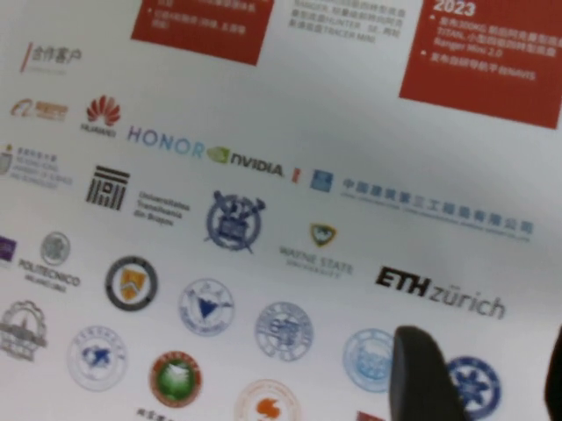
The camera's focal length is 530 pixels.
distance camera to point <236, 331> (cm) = 14.3
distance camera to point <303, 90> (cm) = 15.3
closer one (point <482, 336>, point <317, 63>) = point <482, 336>
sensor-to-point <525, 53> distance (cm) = 14.4
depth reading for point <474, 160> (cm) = 14.1
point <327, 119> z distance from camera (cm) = 15.1
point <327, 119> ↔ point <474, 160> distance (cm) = 4.1
